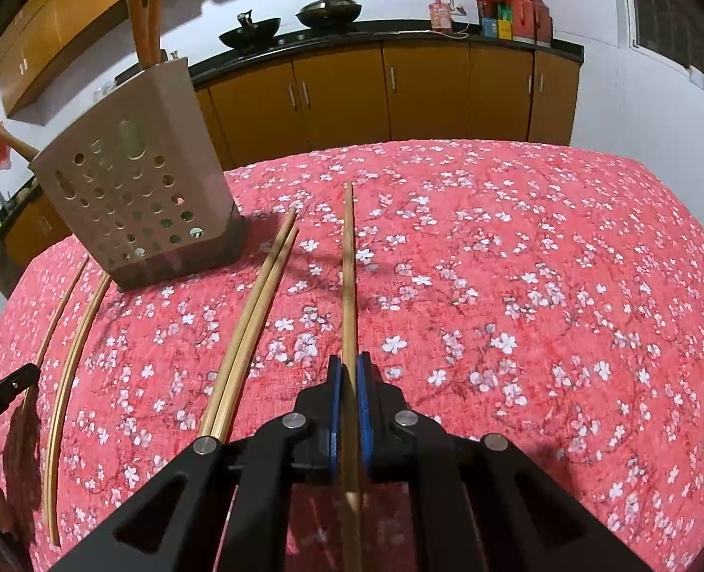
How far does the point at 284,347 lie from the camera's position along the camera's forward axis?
141 mm

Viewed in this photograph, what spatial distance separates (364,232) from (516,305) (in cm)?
10.8

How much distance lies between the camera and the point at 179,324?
6.26 inches

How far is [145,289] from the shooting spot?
0.619 feet

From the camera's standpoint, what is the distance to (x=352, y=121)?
3.761 feet

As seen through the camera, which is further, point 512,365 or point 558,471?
point 512,365

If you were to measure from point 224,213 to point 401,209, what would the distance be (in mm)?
127

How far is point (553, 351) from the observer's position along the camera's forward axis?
0.382 feet

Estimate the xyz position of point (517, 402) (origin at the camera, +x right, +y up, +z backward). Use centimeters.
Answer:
(7.3, -5.1, -10.5)

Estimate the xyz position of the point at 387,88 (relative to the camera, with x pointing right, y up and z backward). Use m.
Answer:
(0.156, 0.854, -1.040)

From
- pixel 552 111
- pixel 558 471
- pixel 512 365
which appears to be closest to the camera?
pixel 558 471

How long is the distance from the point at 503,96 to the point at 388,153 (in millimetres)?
1320

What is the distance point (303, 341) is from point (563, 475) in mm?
141

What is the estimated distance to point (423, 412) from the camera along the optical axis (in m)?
0.111

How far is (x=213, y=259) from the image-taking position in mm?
189

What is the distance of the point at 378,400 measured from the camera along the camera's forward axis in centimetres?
8.3

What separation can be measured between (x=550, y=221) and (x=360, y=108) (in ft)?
3.865

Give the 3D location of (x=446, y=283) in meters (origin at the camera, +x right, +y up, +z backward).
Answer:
(0.052, 0.001, -0.155)

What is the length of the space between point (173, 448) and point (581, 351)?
0.213m

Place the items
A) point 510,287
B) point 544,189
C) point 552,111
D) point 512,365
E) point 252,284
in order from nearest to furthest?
1. point 512,365
2. point 510,287
3. point 252,284
4. point 544,189
5. point 552,111

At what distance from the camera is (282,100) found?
102.6cm

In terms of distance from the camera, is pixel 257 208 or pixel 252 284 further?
pixel 257 208

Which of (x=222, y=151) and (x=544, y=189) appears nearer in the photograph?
(x=544, y=189)
